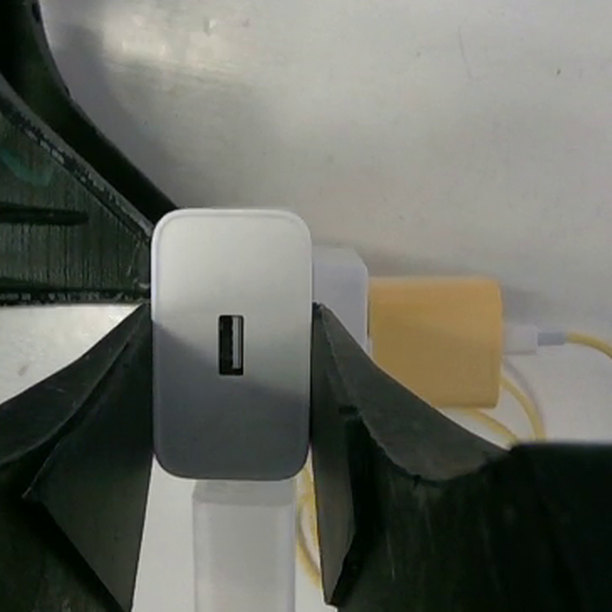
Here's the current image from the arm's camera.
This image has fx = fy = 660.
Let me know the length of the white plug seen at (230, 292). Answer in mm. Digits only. 54
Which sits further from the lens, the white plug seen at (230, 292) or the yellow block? yellow block
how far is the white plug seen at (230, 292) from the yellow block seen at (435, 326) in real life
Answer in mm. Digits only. 129
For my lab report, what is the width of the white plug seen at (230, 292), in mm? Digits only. 30
